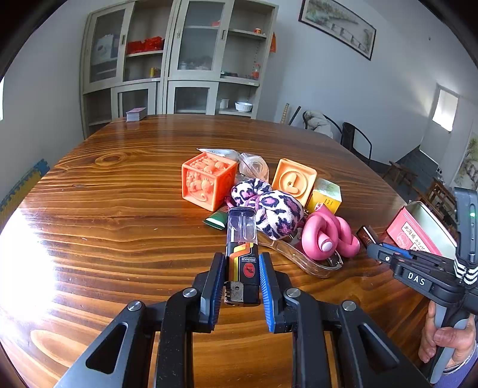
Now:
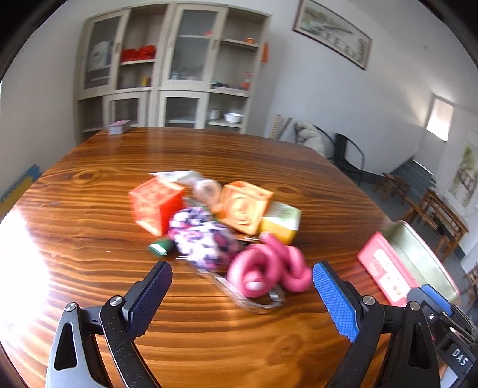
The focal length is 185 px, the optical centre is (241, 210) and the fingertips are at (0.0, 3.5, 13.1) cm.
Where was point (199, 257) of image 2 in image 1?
[273, 223]
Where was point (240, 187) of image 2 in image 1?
[289, 162]
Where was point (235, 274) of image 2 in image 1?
[308, 237]
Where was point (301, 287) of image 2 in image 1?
[352, 252]
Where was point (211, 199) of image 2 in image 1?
[259, 174]
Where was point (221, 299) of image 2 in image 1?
[287, 266]
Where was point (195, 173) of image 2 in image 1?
[235, 152]
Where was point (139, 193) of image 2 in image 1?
[192, 167]
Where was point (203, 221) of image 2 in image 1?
[266, 190]
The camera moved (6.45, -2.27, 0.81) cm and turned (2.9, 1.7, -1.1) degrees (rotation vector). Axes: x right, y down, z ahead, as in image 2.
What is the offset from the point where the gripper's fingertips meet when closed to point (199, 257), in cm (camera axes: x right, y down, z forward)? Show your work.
Match in image 1: (273, 223)
Lens distortion: small
Without the rotation = (273, 223) rotated by (-2.9, -1.7, 1.1) degrees = (267, 233)
Parallax in x = 267 - 199 = 68 px
Pixels from centre = 267 - 241 = 26 px
Depth = (focal length * move right - pixels from centre * move ahead) / parallax = (185 * 6.45 - 26 * 0.81) / 68 = (1193.25 - 21.06) / 68 = 1172.19 / 68 = 17.2 cm
Right of the camera: about -4.1 cm
Down from the camera: about 4.5 cm
From the fingertips = (right, down, depth) - fingertips = (-4.1, 4.5, 17.2) - (0.0, 3.5, 13.1) = (-4.1, 1.0, 4.1) cm
If I closed now, would that point be between the fingertips? no
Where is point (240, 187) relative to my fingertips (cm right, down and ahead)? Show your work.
Match in image 1: (289, 162)
Lens distortion: small
Without the rotation = (289, 162) rotated by (-2.9, -1.7, 1.1) degrees = (283, 173)
Parallax in x = 283 - 240 = 43 px
Pixels from centre = 283 - 241 = 42 px
Depth = (focal length * move right - pixels from centre * move ahead) / parallax = (185 * 6.45 - 42 * 0.81) / 43 = (1193.25 - 34.02) / 43 = 1159.23 / 43 = 27.0 cm
Right of the camera = (x - centre x) * depth / focal length = (240 - 241) * 27.0 / 185 = -0.1 cm
Down from the camera = (y - centre y) * depth / focal length = (187 - 210) * 27.0 / 185 = -3.4 cm
From the fingertips = (right, down, depth) - fingertips = (-0.1, -3.4, 27.0) - (0.0, 3.5, 13.1) = (-0.1, -6.9, 13.9) cm
If I closed now, would that point be between the fingertips? no
